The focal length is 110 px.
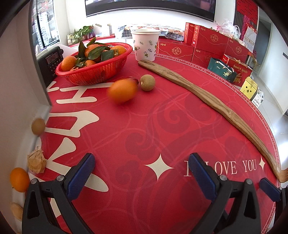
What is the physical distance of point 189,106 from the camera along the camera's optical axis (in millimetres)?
159

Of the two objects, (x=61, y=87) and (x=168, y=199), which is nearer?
(x=168, y=199)

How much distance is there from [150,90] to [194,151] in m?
0.117

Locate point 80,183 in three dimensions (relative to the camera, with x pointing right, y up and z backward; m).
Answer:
(-0.051, -0.051, -0.073)

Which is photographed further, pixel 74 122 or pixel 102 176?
pixel 74 122

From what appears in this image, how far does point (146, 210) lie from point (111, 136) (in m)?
0.092

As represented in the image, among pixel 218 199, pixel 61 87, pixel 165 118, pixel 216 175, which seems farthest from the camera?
pixel 61 87

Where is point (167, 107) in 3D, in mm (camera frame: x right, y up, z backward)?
(39, 23, -157)

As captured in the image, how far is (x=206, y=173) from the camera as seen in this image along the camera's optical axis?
0.231ft

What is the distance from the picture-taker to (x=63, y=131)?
0.436 feet

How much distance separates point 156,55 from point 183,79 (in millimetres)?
151

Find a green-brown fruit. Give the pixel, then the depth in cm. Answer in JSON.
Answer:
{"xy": [147, 82], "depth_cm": 16.1}

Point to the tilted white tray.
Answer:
(19,108)

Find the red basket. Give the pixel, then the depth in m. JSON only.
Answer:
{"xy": [93, 74], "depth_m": 0.159}

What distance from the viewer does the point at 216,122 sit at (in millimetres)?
141

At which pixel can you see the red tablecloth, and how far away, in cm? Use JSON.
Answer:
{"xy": [153, 126], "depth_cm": 13.8}

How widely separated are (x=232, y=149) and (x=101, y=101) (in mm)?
212

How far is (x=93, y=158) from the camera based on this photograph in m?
0.106

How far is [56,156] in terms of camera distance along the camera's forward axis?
0.361ft

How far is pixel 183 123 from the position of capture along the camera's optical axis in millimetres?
140

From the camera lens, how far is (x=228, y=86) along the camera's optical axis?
0.206 metres

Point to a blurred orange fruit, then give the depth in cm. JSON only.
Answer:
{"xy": [122, 91], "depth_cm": 13.6}
